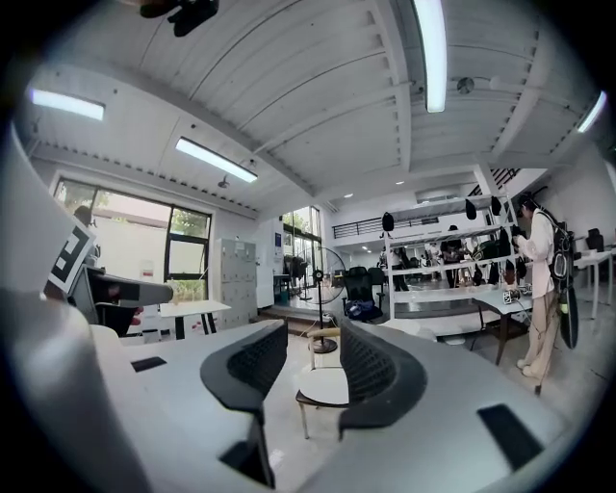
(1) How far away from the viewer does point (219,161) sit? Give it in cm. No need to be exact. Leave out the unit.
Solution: 162
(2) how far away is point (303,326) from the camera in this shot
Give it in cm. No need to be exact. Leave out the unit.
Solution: 256
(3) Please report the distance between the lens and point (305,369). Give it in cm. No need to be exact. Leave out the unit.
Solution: 143
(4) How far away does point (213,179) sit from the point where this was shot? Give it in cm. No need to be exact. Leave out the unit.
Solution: 245
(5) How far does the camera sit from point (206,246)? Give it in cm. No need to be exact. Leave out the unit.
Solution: 315
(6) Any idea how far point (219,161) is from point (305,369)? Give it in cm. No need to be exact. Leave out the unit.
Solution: 287
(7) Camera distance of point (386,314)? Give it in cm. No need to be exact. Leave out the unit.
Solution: 232
